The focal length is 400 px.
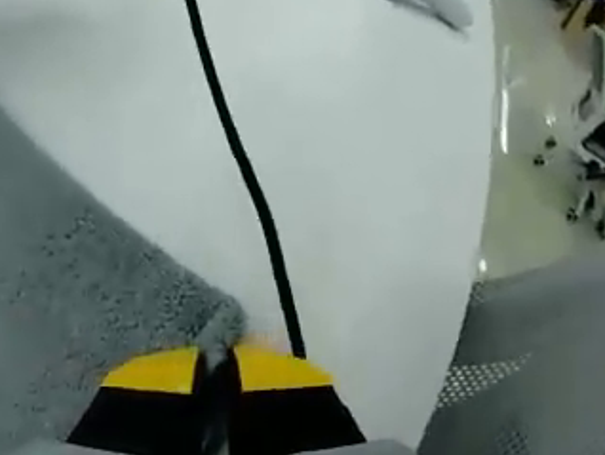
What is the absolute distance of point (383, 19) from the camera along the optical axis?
13.64 inches

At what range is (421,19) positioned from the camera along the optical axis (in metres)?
0.384

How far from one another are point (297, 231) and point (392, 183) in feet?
0.234

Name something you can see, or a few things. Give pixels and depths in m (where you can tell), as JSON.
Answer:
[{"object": "white table", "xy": [360, 120], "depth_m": 0.246}, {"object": "black cable", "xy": [221, 111]}]

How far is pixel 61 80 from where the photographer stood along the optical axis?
18.0cm

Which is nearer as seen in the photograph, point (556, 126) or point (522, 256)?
point (522, 256)

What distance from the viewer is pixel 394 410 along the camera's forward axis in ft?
0.520

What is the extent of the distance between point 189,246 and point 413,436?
128mm

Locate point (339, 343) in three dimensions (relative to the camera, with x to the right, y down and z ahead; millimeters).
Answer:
(17, 49, 166)

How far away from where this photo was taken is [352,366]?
0.163m

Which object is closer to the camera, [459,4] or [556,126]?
[459,4]

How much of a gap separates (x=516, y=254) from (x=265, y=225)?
169.9 cm

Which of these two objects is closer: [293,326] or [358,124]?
[293,326]

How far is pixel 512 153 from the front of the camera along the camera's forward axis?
196.9 centimetres

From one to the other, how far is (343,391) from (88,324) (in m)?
0.100

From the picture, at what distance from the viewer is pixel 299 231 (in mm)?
188

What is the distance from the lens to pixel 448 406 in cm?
17.5

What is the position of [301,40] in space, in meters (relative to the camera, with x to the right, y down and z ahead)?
(0.002, -0.136, 0.275)
